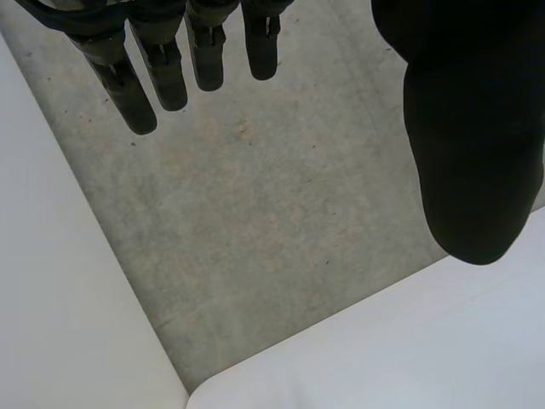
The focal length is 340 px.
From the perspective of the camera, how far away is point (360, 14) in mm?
646

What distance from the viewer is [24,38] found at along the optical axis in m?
0.604

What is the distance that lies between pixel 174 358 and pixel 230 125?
0.464 m

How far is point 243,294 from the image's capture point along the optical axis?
65.4cm

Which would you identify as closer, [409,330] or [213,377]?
[409,330]

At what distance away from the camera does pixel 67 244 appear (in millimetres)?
509

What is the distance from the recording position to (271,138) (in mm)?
644

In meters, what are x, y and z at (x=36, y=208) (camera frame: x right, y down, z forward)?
(-0.344, 0.001, 0.481)

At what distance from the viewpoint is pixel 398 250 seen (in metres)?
0.673

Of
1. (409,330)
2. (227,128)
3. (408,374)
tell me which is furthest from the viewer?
(227,128)

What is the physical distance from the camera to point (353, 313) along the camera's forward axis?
0.633 m

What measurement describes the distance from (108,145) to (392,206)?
562 millimetres

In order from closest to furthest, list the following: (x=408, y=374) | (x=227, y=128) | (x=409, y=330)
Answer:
1. (x=408, y=374)
2. (x=409, y=330)
3. (x=227, y=128)

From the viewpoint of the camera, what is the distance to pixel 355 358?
1.624ft

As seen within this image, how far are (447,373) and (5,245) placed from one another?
1.769 feet

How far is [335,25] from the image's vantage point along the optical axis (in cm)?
64.4

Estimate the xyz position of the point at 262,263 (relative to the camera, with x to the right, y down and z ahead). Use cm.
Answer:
(-2.1, 11.0, 65.4)

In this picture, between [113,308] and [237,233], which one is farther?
[237,233]

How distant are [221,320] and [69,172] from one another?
39.5 cm

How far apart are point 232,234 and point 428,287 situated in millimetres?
370

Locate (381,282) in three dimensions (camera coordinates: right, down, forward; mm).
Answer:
(217, 152, 673)

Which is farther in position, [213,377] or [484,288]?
[213,377]

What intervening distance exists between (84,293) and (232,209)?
28.1cm
